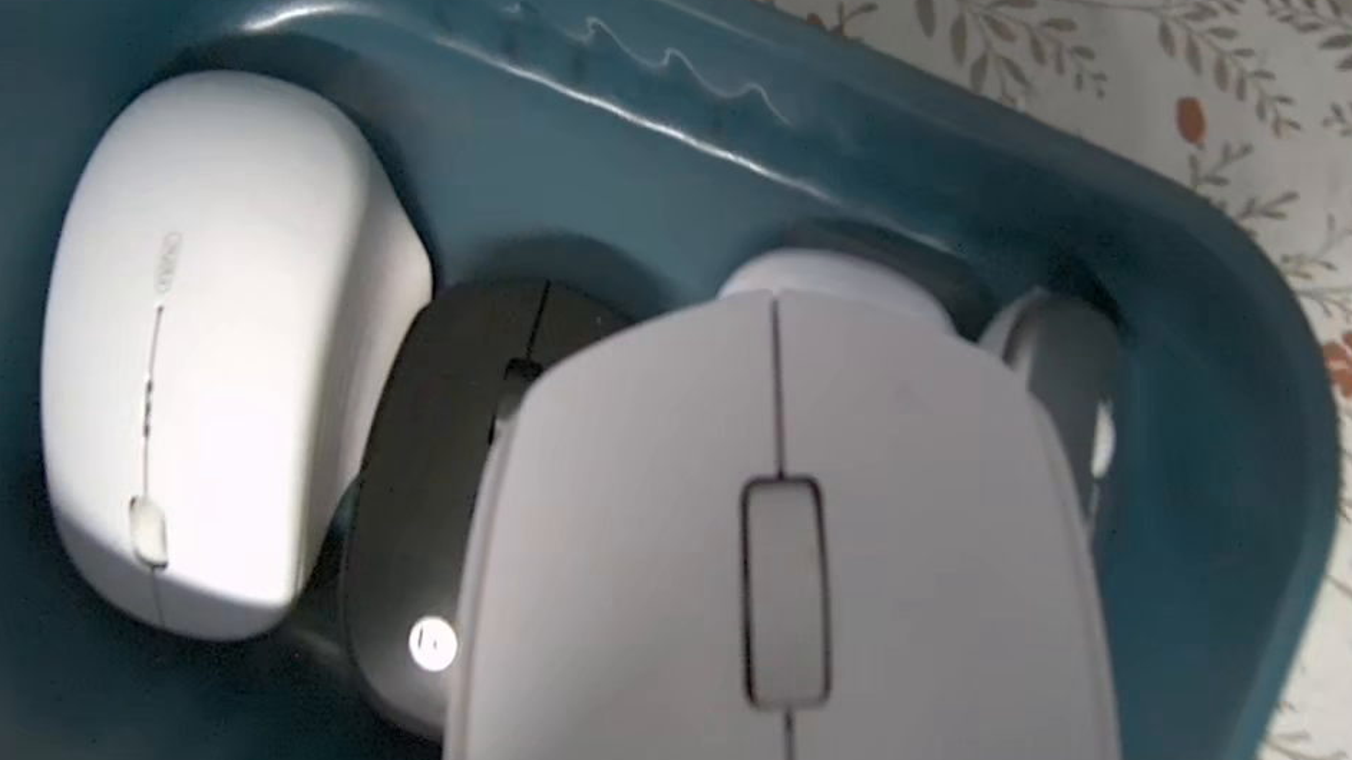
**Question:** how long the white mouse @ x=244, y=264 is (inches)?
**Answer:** 4.2 inches

